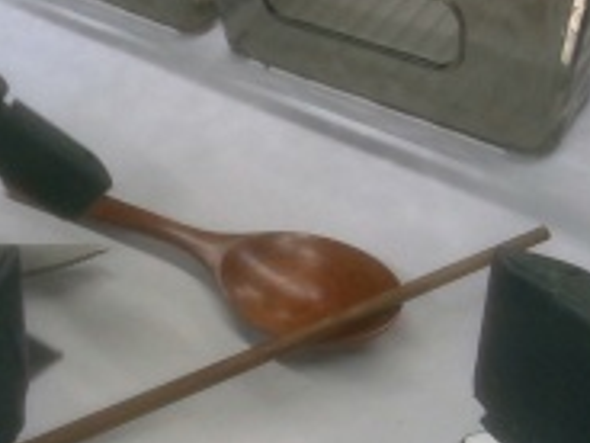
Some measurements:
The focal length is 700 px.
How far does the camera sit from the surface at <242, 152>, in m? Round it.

0.29

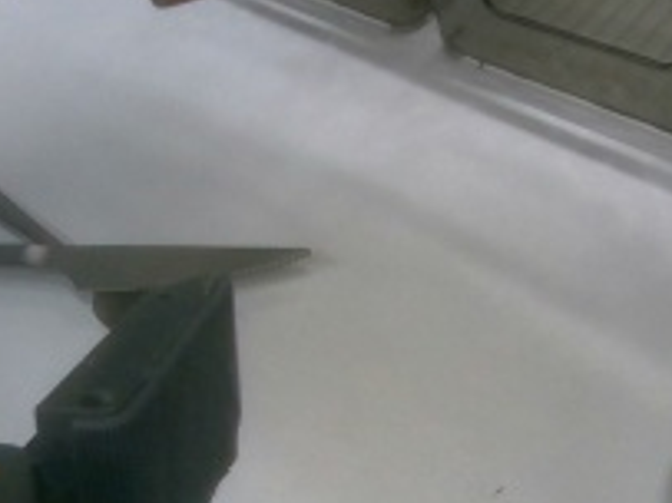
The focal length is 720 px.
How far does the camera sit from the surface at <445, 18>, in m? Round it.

0.30

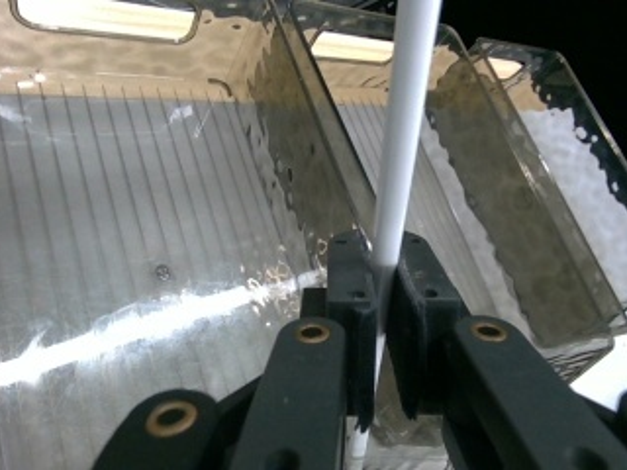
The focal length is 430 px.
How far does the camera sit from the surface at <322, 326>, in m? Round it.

0.07

